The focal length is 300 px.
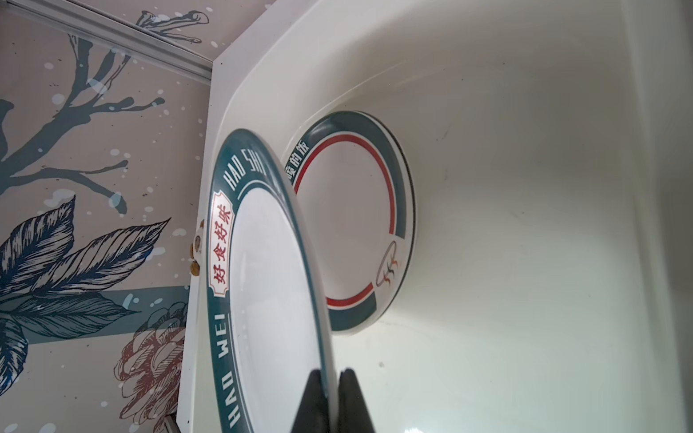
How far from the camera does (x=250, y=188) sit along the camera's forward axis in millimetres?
160

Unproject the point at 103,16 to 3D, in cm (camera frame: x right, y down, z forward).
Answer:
(-44.3, -34.1, 51.5)

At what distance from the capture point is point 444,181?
0.677 feet

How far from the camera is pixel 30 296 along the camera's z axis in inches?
19.42

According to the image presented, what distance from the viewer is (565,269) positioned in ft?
0.511

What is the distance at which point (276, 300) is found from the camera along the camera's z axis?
0.161 metres

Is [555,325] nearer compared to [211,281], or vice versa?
[555,325]

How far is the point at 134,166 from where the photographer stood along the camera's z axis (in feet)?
1.920

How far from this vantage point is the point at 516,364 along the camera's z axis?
0.169 meters

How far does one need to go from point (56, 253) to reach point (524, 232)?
71.2 centimetres

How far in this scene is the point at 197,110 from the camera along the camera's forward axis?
66.0cm

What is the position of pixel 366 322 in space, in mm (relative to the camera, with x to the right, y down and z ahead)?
(14, 72, 218)

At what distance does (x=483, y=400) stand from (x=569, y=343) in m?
0.059

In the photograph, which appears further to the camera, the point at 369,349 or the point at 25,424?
the point at 25,424

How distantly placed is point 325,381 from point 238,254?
126 mm

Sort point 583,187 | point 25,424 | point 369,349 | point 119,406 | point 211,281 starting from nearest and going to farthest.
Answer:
point 583,187 < point 211,281 < point 369,349 < point 25,424 < point 119,406

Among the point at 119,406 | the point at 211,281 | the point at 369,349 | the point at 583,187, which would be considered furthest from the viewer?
the point at 119,406

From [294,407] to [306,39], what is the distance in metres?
0.217

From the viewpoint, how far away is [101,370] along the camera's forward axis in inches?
22.33

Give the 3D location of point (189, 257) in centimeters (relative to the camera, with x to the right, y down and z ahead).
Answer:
(-35.9, 8.8, 66.7)

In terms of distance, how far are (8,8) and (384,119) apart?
659 mm

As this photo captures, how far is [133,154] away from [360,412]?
69.0 centimetres

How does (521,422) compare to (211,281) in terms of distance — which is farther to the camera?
(211,281)
